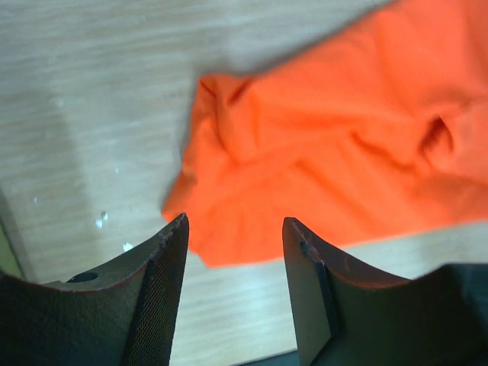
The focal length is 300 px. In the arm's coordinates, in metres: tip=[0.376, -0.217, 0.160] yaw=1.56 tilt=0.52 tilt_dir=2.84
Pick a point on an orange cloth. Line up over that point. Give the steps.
Orange cloth: pixel (358, 140)
Where the gripper would land: (216, 154)
Error right in the picture ≈ 0.143 m
Error up in the picture ≈ 0.004 m
Picture right, in the arm's axes = (cos(yaw), sin(yaw)) = (cos(1.56), sin(1.56)) = (0.011, 1.000)
Picture up, in the arm's axes = (-sin(yaw), cos(yaw)) = (-1.000, 0.011)
Move = error right · picture right + error up · picture up = 0.143 · (0.011, 1.000) + 0.004 · (-1.000, 0.011) = (-0.002, 0.143) m
New position = tip + move = (0.376, -0.217) + (-0.002, 0.143) = (0.374, -0.074) m
Length of the move = √((-0.002)² + 0.143²) = 0.143 m
Lined up already (within 0.02 m)? 0.143 ≥ 0.02, so no
